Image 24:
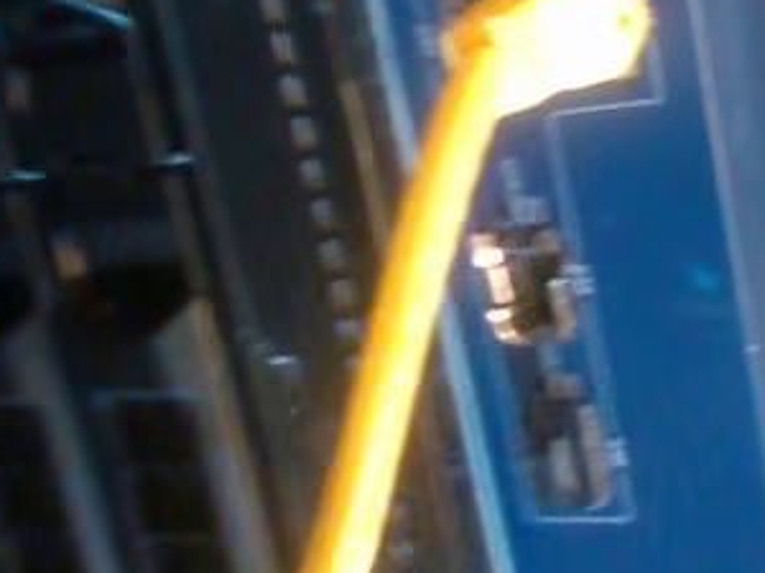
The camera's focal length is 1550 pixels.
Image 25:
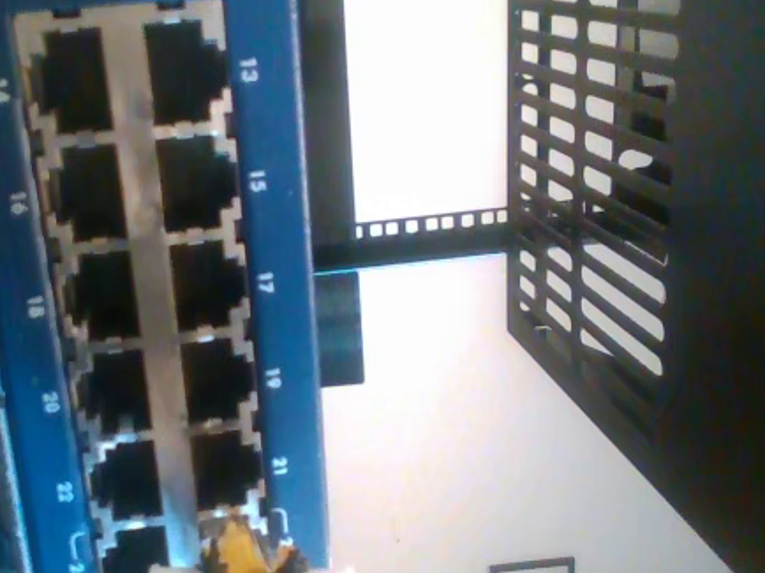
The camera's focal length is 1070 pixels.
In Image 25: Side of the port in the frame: left.
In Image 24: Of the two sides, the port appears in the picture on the right.
